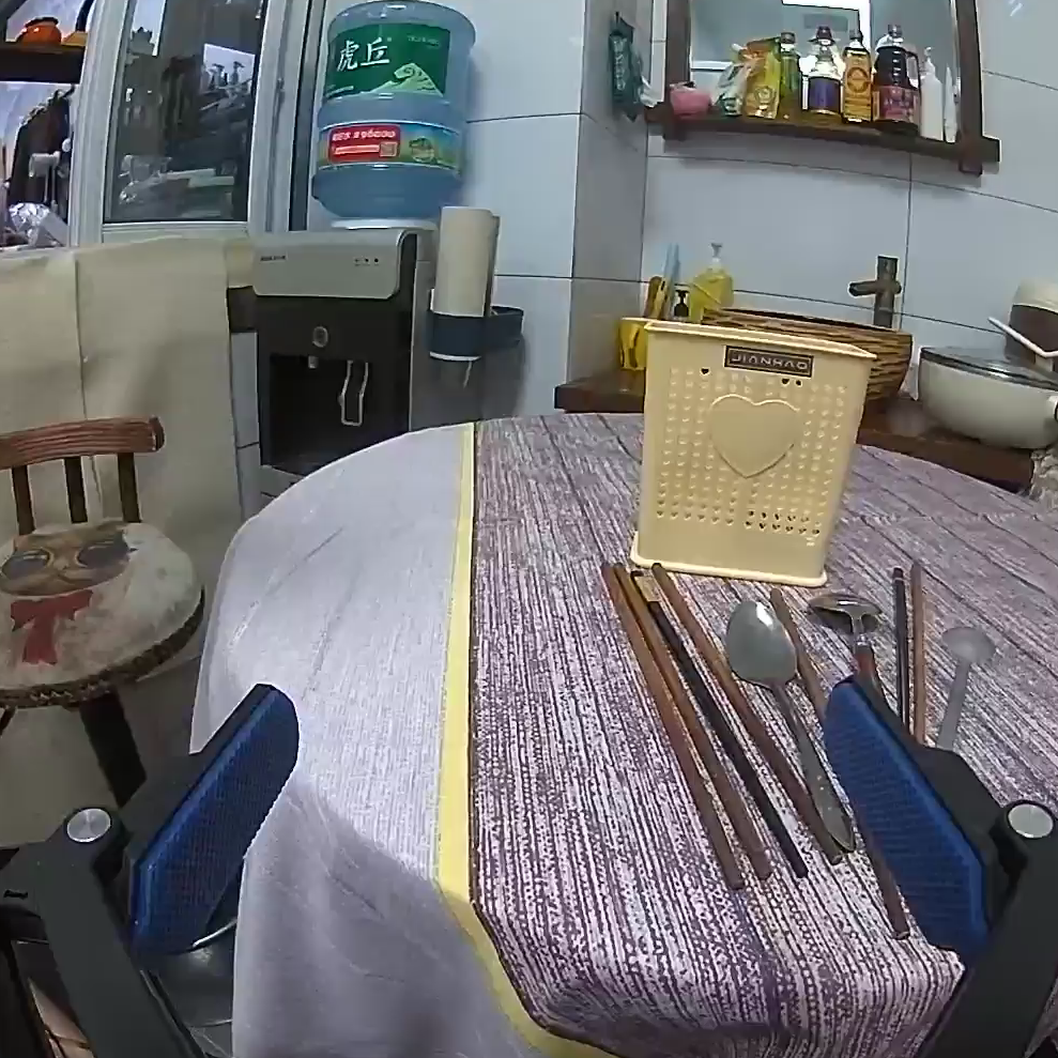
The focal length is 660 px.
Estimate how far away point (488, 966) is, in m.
0.176
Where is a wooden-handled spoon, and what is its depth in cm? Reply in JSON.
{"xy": [847, 610], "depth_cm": 35.0}
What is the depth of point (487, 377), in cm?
120.3
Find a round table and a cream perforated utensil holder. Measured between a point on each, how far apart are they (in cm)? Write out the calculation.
Round table: pixel (558, 851), depth ≈ 20.2 cm
Cream perforated utensil holder: pixel (746, 454), depth ≈ 38.9 cm
Difference in the image plane ≈ 18.7 cm
Depth difference = 38.9 - 20.2 = 18.7 cm
Total distance = √(difference in the image plane² + depth difference²) = √(18.7² + 18.7²) = 26.4 cm
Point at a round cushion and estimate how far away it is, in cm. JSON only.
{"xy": [65, 604], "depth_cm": 49.0}
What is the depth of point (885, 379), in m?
0.971
